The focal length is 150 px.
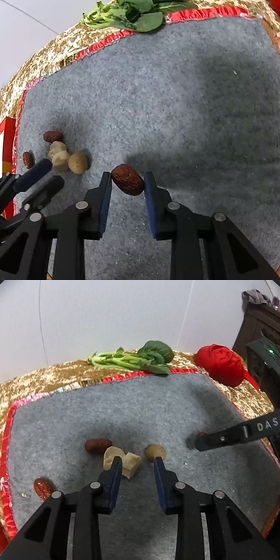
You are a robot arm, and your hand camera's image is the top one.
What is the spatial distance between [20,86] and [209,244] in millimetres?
445

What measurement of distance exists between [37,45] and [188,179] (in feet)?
1.402

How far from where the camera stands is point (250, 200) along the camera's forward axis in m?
0.086

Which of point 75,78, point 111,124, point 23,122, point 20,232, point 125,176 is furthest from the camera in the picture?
point 23,122

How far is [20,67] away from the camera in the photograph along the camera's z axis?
0.325 metres

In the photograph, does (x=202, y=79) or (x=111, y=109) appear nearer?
(x=202, y=79)

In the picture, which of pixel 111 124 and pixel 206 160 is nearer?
pixel 206 160

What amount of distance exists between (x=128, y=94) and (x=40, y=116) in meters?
0.161

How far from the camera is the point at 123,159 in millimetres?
140

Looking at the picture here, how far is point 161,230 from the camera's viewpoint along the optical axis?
6.5 centimetres

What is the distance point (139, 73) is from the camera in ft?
0.455

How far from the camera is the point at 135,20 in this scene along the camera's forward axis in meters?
0.140

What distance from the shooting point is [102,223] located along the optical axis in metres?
0.069

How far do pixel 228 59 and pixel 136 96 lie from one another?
3.59 inches

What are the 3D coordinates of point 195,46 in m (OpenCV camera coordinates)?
(0.052, -0.083, 0.114)

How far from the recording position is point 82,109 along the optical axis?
0.171 meters

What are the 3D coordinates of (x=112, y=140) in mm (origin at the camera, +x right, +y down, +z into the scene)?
(-26, 0, 148)

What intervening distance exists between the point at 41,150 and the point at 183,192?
20.3 centimetres

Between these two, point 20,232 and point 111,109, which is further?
point 111,109

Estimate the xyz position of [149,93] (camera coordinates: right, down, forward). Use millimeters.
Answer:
(9, -42, 134)

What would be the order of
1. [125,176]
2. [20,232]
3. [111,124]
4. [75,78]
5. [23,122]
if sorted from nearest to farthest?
[20,232] → [125,176] → [111,124] → [75,78] → [23,122]

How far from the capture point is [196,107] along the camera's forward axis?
0.377 feet

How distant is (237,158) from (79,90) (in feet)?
0.605
